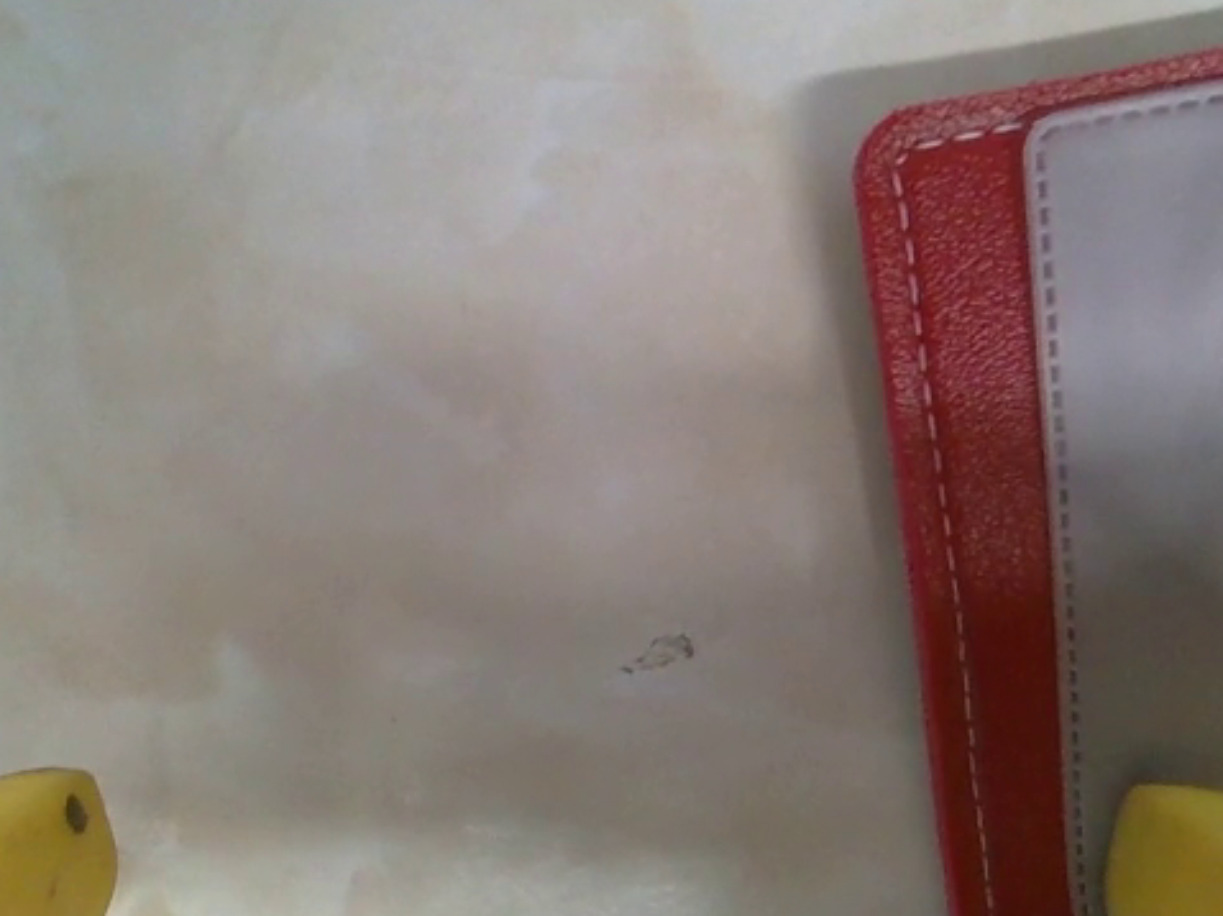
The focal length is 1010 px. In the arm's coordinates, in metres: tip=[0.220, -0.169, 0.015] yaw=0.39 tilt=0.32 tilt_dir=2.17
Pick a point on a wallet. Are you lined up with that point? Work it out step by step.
Wallet: at (1155, 275)
Spot straight below the gripper: (613, 792)
Gap right in the picture ~ 0.047 m
Gap up in the picture ~ 0.051 m
Picture right, in the arm's axes = (cos(yaw), sin(yaw)) = (cos(0.39), sin(0.39)) = (0.925, 0.380)
Picture up, in the arm's axes = (-sin(yaw), cos(yaw)) = (-0.380, 0.925)
Move = gap right * picture right + gap up * picture up = 0.047 * (0.925, 0.380) + 0.051 * (-0.380, 0.925) = (0.024, 0.065) m
New position = tip + move = (0.220, -0.169) + (0.024, 0.065) = (0.244, -0.104) m
Length of the move = sqrt(0.024**2 + 0.065**2) = 0.069 m
Lined up (within 0.02 m)? 0.069 >= 0.02, so no
